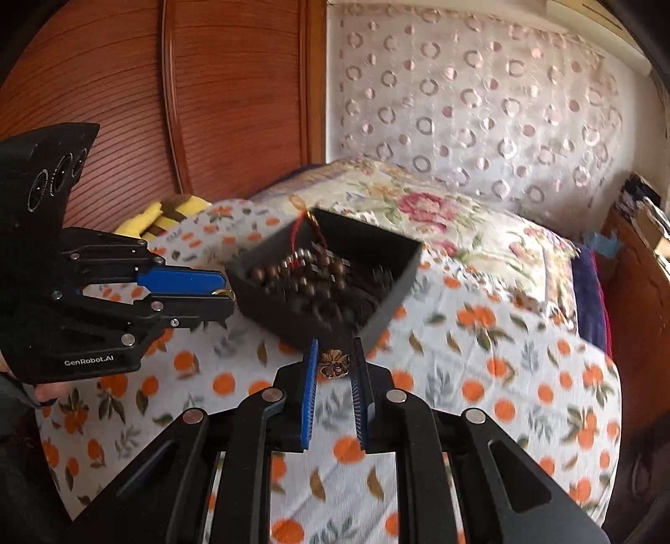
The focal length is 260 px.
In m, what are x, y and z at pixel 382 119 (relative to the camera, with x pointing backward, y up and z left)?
(-1.749, 1.303, -0.394)

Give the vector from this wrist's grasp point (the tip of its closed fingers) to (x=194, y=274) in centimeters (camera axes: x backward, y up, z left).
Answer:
(-1.9, 4.2, 9.0)

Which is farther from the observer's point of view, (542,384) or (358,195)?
(358,195)

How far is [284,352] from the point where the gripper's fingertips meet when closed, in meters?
0.092

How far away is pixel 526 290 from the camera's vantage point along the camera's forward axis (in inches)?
25.14

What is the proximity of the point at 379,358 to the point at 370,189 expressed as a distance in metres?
1.033

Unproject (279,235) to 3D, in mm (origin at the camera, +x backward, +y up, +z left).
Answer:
(-243, 45, 52)

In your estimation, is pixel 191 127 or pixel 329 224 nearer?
pixel 329 224

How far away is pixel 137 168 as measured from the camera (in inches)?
24.15

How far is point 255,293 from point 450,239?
0.815 meters

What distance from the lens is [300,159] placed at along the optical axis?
125.4 cm

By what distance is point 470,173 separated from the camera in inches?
63.70

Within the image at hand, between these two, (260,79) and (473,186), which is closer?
(260,79)

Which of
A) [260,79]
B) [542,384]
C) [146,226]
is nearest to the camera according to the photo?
[542,384]

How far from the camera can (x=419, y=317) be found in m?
0.233

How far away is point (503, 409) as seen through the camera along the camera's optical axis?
0.157 meters

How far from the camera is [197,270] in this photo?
150 mm

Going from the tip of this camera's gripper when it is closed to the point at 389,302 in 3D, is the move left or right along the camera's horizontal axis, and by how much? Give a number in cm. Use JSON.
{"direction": "right", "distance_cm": 4.0}

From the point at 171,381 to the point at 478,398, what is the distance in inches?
10.08

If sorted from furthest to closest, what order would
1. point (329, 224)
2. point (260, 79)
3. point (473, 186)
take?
1. point (473, 186)
2. point (260, 79)
3. point (329, 224)

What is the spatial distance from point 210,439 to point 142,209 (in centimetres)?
94.5

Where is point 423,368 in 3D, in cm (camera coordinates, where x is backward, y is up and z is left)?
(-19.3, -7.0, -7.3)

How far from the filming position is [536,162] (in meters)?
1.246

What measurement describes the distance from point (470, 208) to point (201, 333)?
116.2 centimetres

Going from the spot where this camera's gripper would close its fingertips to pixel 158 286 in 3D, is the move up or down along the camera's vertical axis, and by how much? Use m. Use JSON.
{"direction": "up", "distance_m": 0.034}

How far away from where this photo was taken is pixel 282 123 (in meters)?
1.037

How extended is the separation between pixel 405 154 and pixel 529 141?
101.3cm
